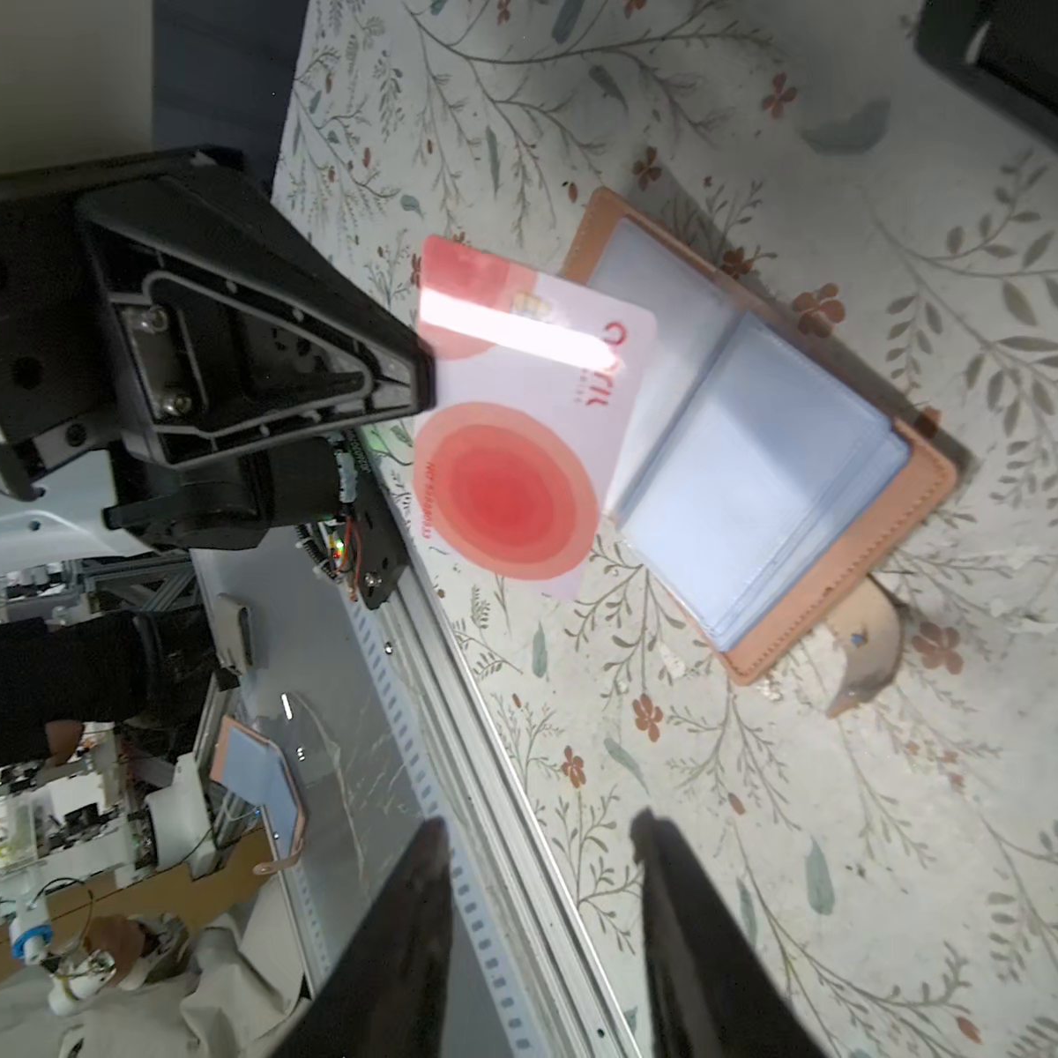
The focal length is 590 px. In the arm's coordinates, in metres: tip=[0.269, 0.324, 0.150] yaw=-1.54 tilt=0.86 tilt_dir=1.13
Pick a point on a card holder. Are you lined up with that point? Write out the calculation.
Card holder: pixel (927, 482)
Where the gripper would land, going straight down: (863, 658)
Error right in the picture ≈ 0.015 m
Error up in the picture ≈ 0.052 m
Picture right, in the arm's axes = (cos(yaw), sin(yaw)) = (cos(-1.54), sin(-1.54)) = (0.031, -1.000)
Picture up, in the arm's axes = (-sin(yaw), cos(yaw)) = (1.000, 0.031)
Move = error right * picture right + error up * picture up = 0.015 * (0.031, -1.000) + 0.052 * (1.000, 0.031) = (0.052, -0.013) m
New position = tip + move = (0.269, 0.324) + (0.052, -0.013) = (0.321, 0.311) m
Distance to move = sqrt(0.052^2 + (-0.013)^2) = 0.054 m
Lined up (within 0.02 m)? 0.054 >= 0.02, so no
